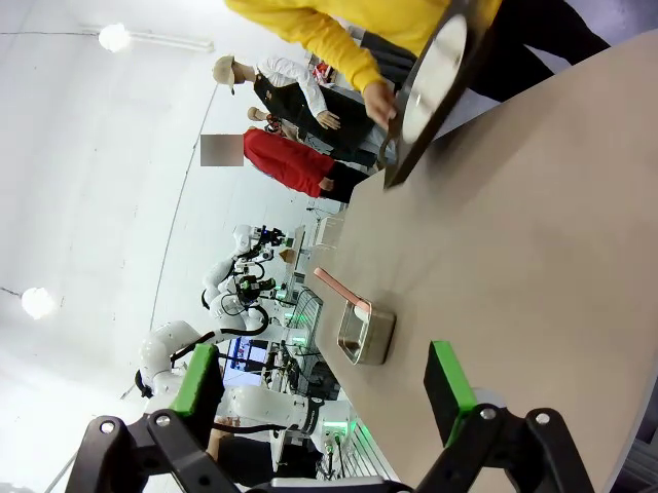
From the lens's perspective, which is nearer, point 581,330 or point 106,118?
point 581,330

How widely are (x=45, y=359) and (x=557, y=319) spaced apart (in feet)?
18.065

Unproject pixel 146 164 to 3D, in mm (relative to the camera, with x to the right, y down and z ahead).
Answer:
(-2342, -1102, 4219)

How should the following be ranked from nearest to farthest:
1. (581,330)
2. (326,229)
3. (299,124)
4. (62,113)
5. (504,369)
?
1. (581,330)
2. (504,369)
3. (299,124)
4. (326,229)
5. (62,113)

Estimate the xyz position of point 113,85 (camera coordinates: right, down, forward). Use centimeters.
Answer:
(-289.5, -220.8, 399.7)

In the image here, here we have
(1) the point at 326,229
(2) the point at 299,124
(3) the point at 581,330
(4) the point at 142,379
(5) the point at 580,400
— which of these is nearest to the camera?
(5) the point at 580,400

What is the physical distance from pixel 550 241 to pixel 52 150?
17.519ft

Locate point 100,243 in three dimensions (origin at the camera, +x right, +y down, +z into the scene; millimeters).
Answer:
(-2922, -100, 4071)

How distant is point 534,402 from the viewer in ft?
1.016

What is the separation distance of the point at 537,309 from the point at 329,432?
3.102ft

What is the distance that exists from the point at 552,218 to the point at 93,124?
203.30 inches

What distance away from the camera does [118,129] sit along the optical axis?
4063 mm

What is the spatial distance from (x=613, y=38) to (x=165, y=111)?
4.721 m

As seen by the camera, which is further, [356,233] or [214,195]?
[214,195]

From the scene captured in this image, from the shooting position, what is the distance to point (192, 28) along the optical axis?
3995mm

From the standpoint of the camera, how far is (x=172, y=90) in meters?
4.269

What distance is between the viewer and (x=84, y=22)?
11.851 ft

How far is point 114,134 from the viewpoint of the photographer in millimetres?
4051

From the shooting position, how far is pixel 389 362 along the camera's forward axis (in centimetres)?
67.3

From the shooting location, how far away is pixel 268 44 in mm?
4284

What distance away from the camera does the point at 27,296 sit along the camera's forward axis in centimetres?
278.2

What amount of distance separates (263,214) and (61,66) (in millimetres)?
3710

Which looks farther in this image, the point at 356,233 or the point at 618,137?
the point at 356,233
